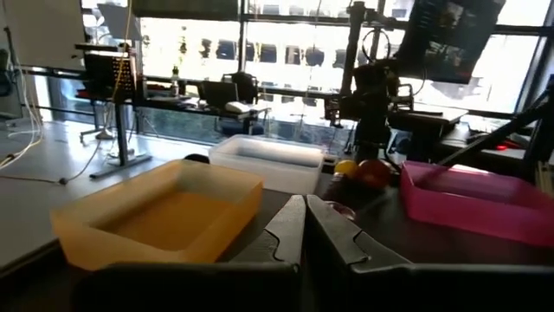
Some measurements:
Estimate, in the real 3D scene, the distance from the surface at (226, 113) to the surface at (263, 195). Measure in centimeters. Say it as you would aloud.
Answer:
one hundred sixty-six centimetres
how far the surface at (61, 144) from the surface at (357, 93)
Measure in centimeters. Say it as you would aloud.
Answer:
three hundred eighty-one centimetres
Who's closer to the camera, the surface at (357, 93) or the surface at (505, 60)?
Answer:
the surface at (357, 93)
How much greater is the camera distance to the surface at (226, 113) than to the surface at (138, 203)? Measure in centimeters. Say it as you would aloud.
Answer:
one hundred sixty-nine centimetres
